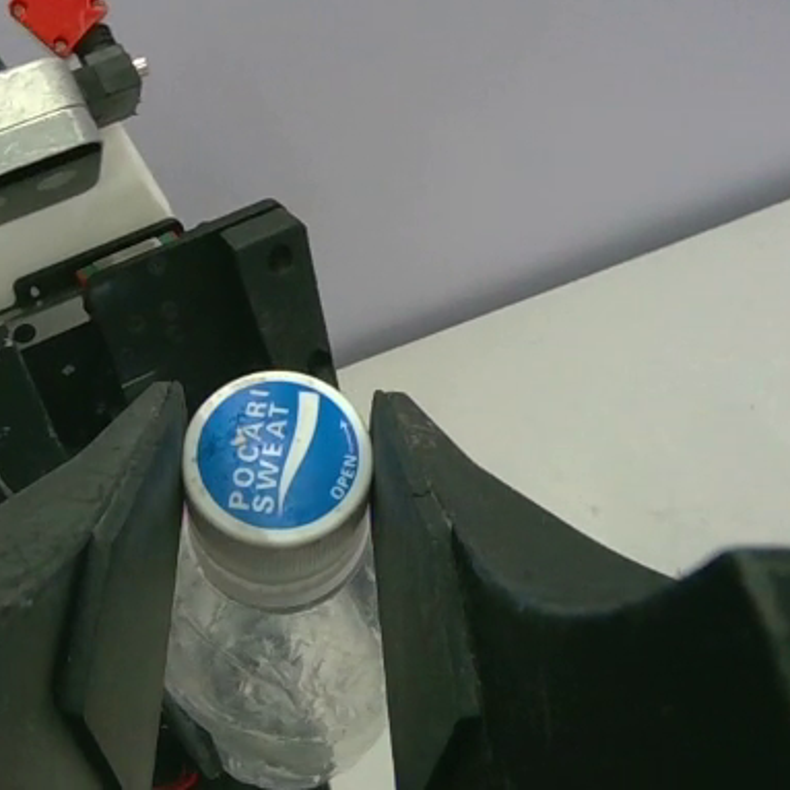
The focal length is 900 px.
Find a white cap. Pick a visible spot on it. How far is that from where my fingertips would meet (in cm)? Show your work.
Where the fingertips would meet: at (276, 404), depth ~ 14.9 cm
White cap: at (279, 458), depth ~ 13.1 cm
Ahead = object depth - fingertip depth = 13.1 - 14.9 = -1.8 cm
Right of the fingertips ~ 0.1 cm
Down from the fingertips ~ 0.6 cm
Distance = sqrt(ahead**2 + right**2 + down**2) = sqrt((-1.8)**2 + 0.1**2 + 0.6**2) = 1.9 cm
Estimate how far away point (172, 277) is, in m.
0.244
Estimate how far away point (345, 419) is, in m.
0.135
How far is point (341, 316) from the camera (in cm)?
79.3
